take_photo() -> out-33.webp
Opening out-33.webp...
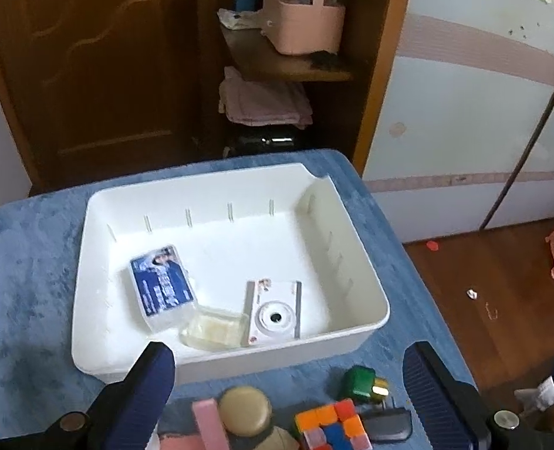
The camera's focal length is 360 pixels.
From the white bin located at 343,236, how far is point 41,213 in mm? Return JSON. {"estimate_mm": 473}
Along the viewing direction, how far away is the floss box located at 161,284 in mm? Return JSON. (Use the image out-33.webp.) {"estimate_mm": 361}
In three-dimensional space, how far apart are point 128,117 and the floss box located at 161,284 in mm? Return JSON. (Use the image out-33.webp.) {"estimate_mm": 1215}
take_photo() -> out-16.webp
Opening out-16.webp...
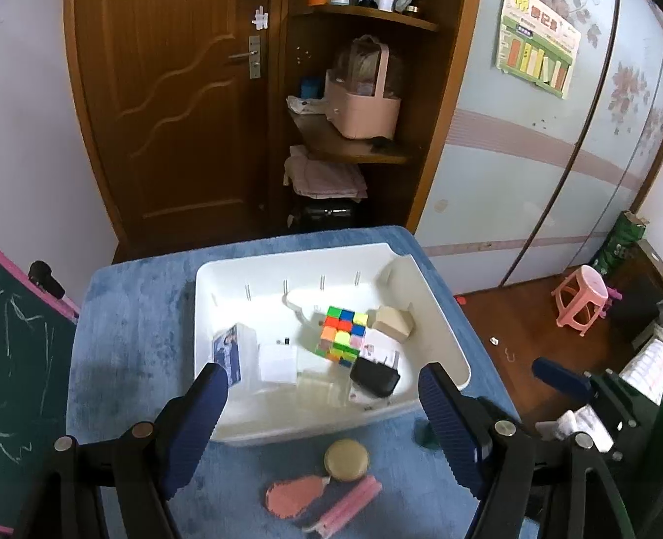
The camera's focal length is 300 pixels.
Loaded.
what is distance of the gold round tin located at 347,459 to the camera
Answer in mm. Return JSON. {"estimate_mm": 298}
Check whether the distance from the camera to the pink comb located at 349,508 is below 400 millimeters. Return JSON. {"estimate": true}
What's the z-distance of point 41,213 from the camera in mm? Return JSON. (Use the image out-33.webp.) {"estimate_mm": 501}
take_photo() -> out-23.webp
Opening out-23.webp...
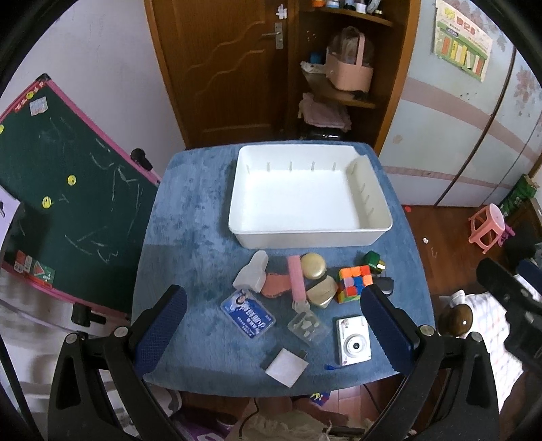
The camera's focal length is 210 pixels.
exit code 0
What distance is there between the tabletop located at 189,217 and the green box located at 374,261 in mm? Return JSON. {"estimate_mm": 421}
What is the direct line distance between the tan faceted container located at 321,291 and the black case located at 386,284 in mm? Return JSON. {"estimate_mm": 133}
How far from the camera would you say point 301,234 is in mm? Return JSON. {"estimate_mm": 361}
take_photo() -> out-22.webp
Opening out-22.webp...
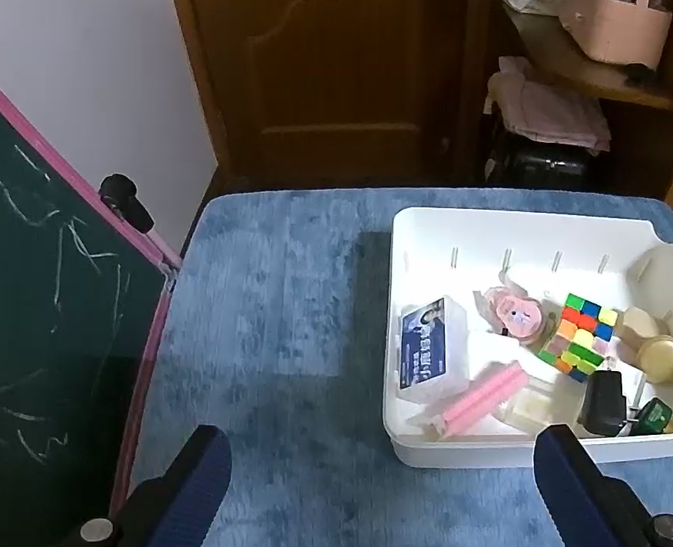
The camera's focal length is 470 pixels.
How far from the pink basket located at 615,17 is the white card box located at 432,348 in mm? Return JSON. {"estimate_mm": 759}
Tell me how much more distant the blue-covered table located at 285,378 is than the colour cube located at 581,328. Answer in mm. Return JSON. {"estimate_mm": 61}
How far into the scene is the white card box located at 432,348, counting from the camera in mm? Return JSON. {"estimate_mm": 398}
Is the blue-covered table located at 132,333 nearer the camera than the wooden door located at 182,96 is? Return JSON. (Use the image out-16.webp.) {"estimate": true}
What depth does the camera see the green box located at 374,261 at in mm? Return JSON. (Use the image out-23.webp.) {"estimate_mm": 369}
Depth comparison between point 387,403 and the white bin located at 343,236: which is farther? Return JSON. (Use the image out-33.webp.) {"estimate": "white bin located at 343,236"}
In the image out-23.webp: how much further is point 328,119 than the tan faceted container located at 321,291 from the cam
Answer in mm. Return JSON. {"estimate_mm": 664}
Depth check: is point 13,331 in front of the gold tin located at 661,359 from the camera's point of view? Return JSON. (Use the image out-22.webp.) {"estimate": false}
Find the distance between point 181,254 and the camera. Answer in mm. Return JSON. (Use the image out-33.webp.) {"estimate_mm": 467}
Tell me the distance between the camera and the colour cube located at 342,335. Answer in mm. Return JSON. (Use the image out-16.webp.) {"estimate_mm": 373}
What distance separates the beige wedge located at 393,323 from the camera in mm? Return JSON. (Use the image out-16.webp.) {"estimate_mm": 431}
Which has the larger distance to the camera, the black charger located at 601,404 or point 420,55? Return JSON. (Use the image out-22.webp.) {"estimate": "point 420,55"}
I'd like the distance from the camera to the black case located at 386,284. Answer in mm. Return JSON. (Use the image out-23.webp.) {"estimate_mm": 351}
